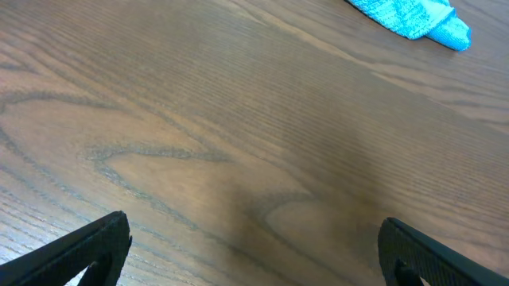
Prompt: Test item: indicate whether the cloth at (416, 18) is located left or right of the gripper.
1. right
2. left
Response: 1.

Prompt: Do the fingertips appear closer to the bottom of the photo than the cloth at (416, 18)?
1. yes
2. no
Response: 1.

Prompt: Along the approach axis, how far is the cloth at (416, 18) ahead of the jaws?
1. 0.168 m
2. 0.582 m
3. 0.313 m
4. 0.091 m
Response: 3.

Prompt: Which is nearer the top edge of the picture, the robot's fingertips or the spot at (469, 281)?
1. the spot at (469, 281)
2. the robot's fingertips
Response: 2.

